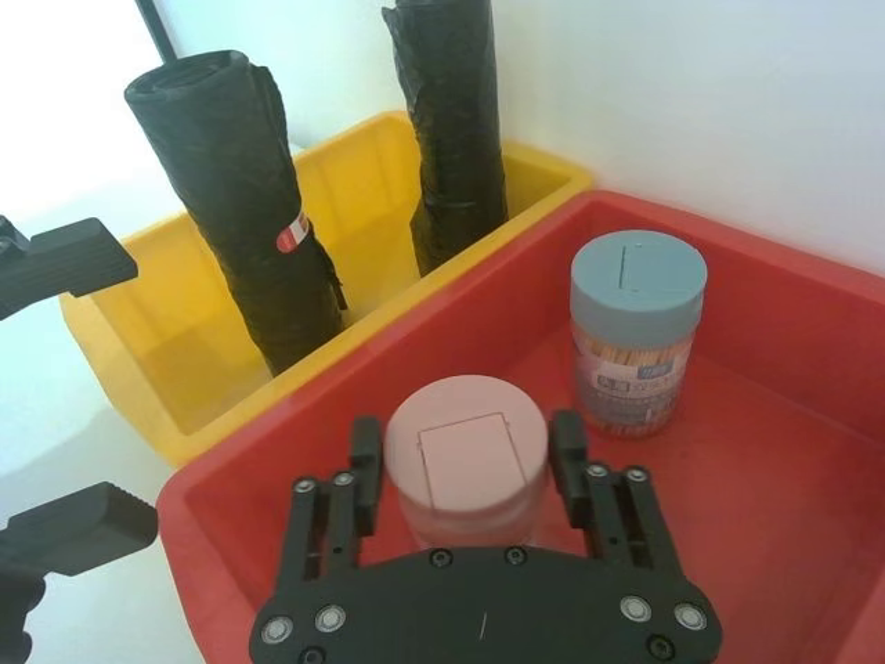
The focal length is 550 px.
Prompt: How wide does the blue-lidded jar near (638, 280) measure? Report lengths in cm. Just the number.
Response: 4

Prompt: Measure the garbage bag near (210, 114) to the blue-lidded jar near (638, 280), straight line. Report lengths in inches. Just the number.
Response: 7

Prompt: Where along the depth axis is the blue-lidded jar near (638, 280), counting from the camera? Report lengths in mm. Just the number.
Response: 201

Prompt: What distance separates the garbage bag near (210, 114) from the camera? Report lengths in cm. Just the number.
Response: 19

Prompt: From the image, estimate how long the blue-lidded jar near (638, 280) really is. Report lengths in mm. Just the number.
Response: 89

